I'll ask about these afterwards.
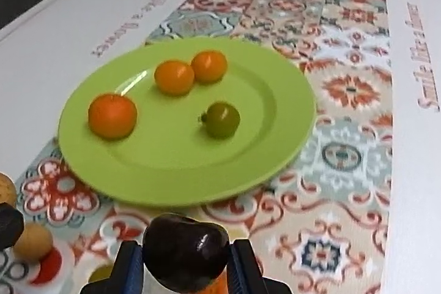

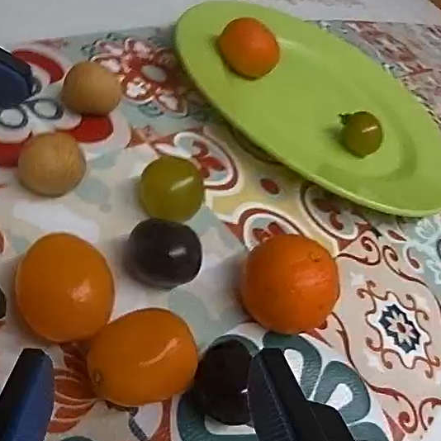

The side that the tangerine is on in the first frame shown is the left.
